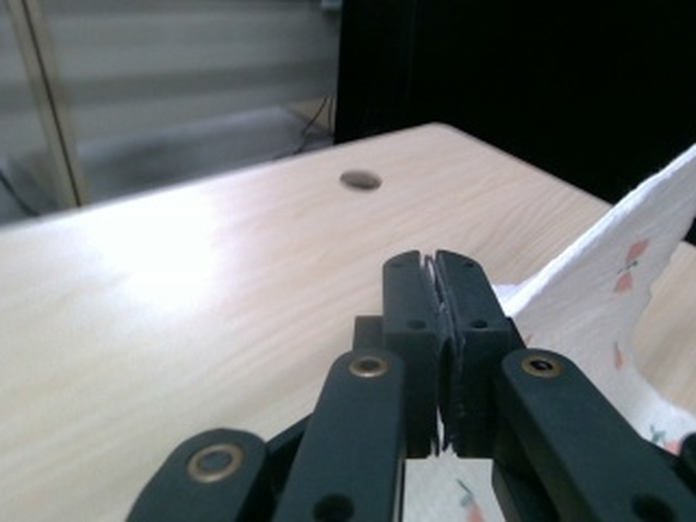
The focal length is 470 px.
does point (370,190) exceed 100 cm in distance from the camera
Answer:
No
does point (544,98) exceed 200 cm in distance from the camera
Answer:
No
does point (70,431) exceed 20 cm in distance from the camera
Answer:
Yes
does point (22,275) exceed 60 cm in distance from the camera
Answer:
No
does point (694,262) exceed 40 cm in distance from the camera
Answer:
Yes
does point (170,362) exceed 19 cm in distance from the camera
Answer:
Yes
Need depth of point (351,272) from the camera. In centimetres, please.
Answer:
42.4 cm
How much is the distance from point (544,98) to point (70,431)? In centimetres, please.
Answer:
109.9 cm
